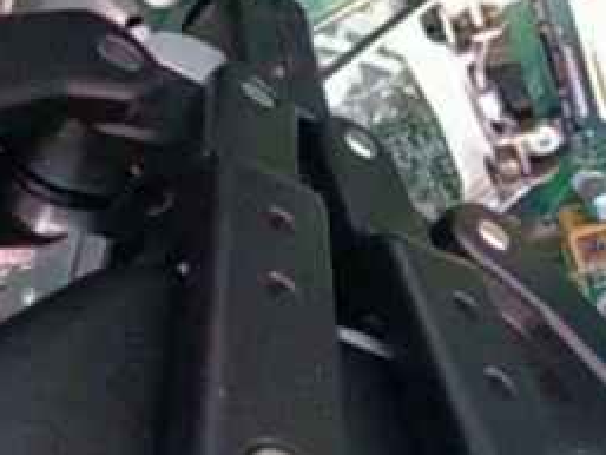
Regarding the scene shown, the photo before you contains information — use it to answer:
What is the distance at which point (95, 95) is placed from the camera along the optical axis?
0.103 meters

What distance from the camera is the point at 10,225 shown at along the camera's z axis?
10.7 cm

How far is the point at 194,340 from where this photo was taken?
3.03 inches

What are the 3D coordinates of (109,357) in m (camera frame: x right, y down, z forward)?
(-0.016, 0.011, 0.077)

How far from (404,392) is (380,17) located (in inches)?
3.72

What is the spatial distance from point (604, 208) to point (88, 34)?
4.69 inches

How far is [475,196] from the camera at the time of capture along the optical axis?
187 millimetres

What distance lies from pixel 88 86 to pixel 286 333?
1.56 inches

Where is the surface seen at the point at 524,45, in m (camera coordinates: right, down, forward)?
(0.041, -0.034, 0.175)

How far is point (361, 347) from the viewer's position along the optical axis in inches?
3.78

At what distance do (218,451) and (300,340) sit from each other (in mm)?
17

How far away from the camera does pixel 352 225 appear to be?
0.110m

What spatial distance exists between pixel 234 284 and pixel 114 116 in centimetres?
3.4

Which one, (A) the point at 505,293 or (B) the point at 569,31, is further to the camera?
(B) the point at 569,31

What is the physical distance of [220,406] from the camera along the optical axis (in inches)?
2.75

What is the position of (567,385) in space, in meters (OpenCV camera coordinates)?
(0.029, 0.017, 0.113)

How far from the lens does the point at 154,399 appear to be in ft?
0.249

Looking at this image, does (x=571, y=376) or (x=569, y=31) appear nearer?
(x=571, y=376)

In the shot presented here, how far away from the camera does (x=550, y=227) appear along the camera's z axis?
205 millimetres
